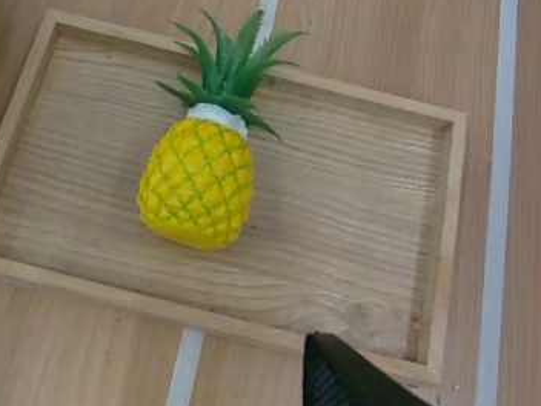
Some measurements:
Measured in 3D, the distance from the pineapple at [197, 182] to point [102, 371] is 117 millimetres.
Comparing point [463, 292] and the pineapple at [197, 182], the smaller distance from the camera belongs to the pineapple at [197, 182].
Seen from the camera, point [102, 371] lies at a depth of 310 millimetres.
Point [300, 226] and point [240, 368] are 85 millimetres apart.
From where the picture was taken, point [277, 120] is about 362 millimetres away.
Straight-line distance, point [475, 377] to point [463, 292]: 47 millimetres.
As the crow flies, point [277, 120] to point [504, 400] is 203 millimetres.
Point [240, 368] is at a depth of 323 millimetres.
